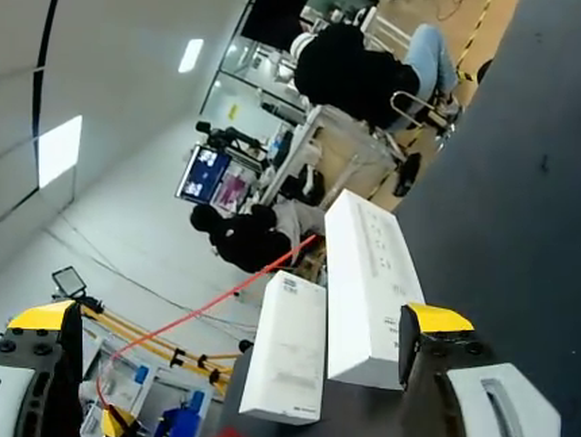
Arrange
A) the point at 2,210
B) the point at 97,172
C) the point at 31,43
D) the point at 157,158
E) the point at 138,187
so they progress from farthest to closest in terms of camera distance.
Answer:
the point at 157,158
the point at 138,187
the point at 97,172
the point at 2,210
the point at 31,43

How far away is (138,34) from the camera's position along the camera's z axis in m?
2.189

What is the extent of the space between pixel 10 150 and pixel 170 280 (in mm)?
2017

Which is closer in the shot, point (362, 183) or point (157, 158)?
point (362, 183)

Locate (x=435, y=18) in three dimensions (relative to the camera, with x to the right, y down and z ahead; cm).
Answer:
(152.8, -182.8, 199.6)

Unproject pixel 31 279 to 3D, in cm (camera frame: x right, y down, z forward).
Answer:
(-234.3, 67.5, 179.3)

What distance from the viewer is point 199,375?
174.2 cm

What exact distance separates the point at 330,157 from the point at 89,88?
2974 millimetres

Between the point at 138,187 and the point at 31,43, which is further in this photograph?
the point at 138,187

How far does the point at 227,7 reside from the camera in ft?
13.387

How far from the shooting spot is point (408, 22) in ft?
8.559

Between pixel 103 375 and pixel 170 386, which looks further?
pixel 170 386

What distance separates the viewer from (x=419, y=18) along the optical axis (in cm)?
235.5

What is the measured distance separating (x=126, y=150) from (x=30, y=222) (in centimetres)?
196.0

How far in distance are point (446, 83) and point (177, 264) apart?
296.5 cm

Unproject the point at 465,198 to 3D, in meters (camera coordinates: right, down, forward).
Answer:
(0.234, -0.019, 0.326)

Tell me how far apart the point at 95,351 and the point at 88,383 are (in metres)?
0.262

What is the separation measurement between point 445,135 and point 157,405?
2780 mm

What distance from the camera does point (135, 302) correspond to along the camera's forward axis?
2349mm

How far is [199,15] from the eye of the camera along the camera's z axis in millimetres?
3255

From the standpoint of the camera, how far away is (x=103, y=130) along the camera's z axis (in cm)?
263.1

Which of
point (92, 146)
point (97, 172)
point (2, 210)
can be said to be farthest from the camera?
point (97, 172)

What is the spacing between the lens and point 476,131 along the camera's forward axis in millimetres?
336
